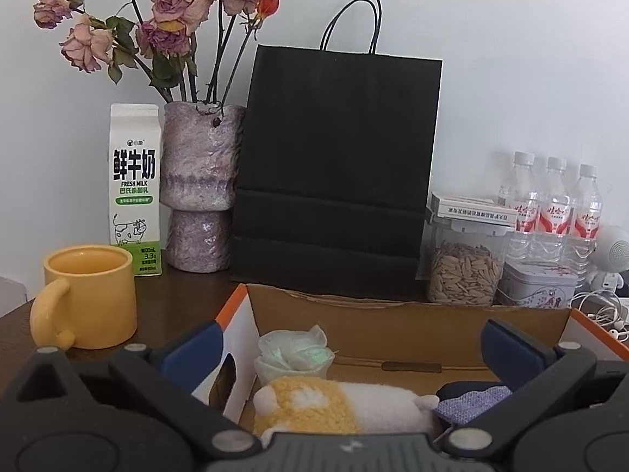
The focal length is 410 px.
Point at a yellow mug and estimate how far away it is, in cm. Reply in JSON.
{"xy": [89, 295], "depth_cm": 30.1}
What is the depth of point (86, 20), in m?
0.382
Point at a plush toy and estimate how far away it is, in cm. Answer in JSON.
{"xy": [334, 406], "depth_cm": 21.9}
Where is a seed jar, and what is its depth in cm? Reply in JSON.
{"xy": [466, 267], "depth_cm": 53.3}
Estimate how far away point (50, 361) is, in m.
0.071
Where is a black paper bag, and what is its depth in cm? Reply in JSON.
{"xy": [339, 169], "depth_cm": 52.5}
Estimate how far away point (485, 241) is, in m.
0.532
